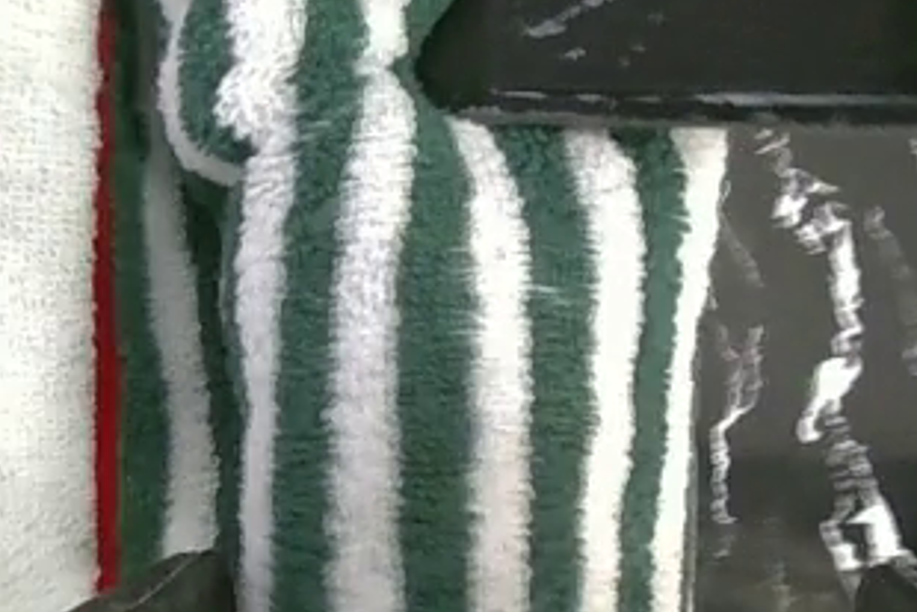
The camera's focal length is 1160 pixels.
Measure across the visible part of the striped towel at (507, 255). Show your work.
Real size ≈ 6.9 cm
Opposite edges: (221, 295), (710, 228)
Size in pixels = √((710 - 221)² + (295 - 228)²) = 494 px
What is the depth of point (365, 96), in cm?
14.6
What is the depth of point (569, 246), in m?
0.153
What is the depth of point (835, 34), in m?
0.135
